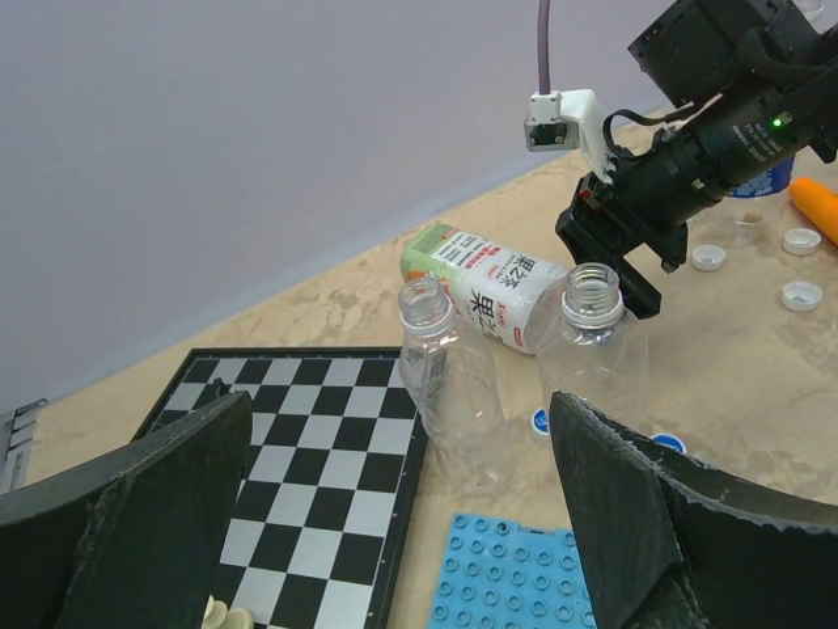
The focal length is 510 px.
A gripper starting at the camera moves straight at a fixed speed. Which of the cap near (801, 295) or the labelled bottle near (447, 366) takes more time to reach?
The cap
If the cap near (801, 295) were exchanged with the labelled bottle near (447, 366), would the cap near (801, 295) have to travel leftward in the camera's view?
Yes
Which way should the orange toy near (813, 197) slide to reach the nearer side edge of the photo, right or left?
Right
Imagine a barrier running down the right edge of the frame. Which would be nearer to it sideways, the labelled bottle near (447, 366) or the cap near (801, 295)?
The cap
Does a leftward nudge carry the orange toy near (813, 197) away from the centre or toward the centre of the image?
Toward the centre
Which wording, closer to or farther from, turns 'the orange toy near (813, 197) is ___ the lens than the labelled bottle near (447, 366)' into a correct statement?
Farther from
